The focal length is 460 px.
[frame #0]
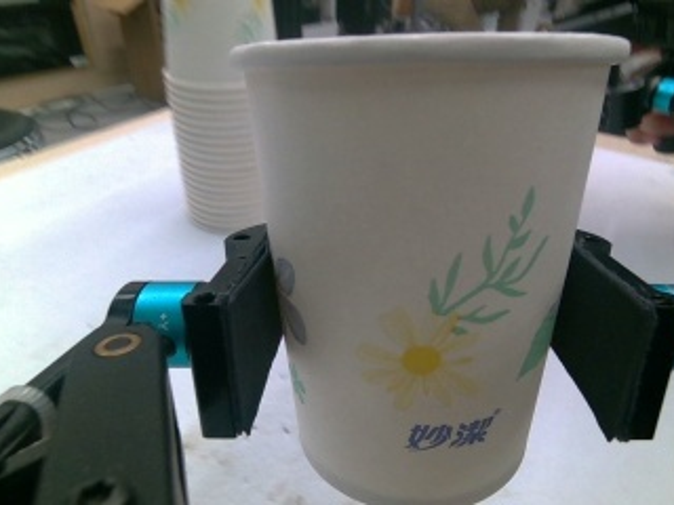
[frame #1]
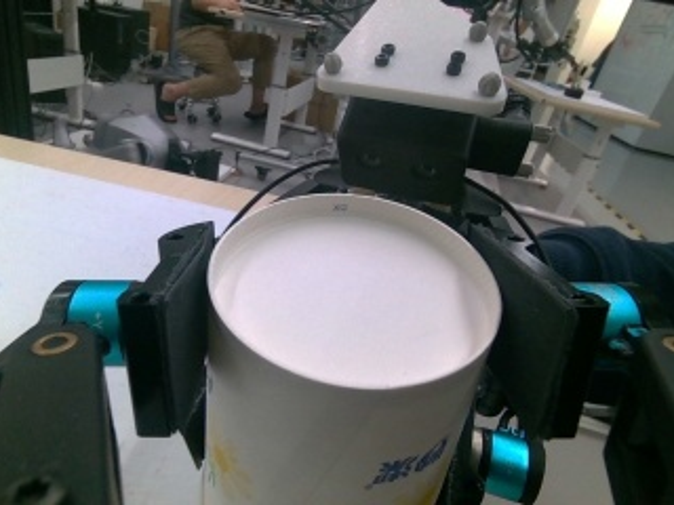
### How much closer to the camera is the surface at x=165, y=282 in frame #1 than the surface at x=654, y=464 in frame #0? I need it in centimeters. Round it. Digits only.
11

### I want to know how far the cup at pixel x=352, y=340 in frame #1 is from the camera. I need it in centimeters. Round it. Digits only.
8

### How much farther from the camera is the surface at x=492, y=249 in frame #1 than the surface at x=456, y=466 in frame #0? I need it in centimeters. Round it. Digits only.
2

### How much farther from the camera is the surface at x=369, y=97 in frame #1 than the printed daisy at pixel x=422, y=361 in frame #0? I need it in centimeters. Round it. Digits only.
8

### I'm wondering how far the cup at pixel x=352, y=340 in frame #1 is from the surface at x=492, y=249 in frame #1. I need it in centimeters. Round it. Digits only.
4

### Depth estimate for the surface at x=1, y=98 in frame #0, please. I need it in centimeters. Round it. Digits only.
225

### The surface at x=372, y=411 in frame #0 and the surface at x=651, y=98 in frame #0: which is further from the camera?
surface at x=651, y=98 in frame #0

